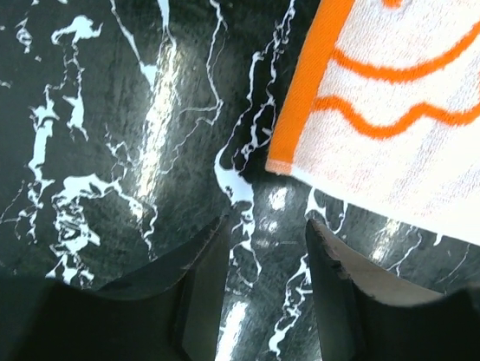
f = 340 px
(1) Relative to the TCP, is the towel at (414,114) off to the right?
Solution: yes
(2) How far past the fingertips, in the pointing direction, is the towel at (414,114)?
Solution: 0.059 m ahead.
